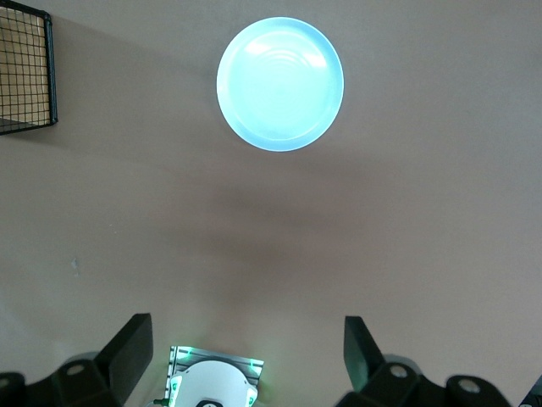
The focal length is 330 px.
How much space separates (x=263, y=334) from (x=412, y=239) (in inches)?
13.47

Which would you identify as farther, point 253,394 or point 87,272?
point 253,394

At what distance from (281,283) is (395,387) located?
0.527 m

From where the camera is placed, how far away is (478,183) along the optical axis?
540 millimetres

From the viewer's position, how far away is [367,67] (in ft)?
1.579

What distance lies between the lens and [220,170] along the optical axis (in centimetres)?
54.0

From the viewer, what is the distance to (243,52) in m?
0.474

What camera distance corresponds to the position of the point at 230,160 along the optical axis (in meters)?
0.535

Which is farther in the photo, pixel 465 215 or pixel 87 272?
pixel 87 272

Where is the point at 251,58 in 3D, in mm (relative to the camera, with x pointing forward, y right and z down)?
(478, -32, -213)

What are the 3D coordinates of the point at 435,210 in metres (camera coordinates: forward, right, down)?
(0.559, 0.279, 0.010)

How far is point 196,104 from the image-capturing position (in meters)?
0.505

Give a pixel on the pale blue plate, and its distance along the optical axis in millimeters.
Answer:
(279, 85), 490 millimeters

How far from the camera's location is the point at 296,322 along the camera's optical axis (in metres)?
0.648

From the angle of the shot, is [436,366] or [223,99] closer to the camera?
[223,99]

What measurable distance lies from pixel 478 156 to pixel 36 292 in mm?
840

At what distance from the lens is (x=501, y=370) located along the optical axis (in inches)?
26.92

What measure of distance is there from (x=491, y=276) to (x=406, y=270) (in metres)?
0.162
